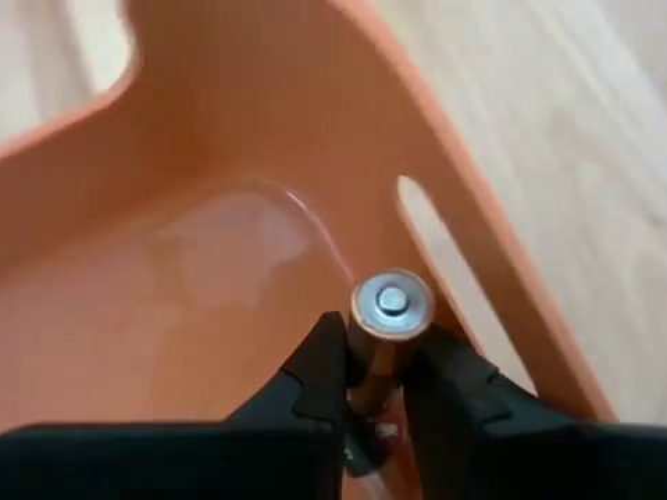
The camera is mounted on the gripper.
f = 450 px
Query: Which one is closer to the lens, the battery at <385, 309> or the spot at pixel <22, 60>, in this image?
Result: The battery at <385, 309>.
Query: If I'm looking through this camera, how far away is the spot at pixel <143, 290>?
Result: About 15.2 centimetres.
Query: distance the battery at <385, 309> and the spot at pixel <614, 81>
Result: About 14.1 centimetres.
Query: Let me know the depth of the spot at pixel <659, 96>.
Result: About 15.5 centimetres.
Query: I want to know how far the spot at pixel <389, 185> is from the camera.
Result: About 11.9 centimetres.
